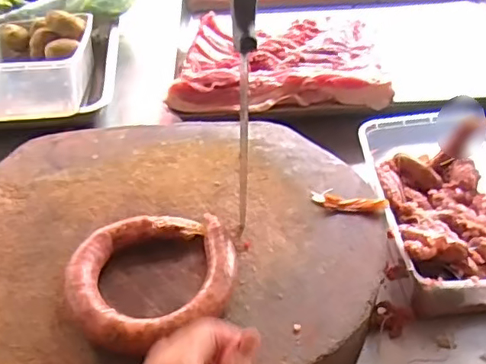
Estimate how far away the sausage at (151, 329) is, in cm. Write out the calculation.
Endpoints: (64, 280), (234, 280)
Real size ≈ 15.1 cm
Size in pixels = 234 - 64 = 170 px
Focal length ≈ 560 px
Distance = focal length · real size / size in pixels = 560 · 15.1 / 170 = 49.7 cm
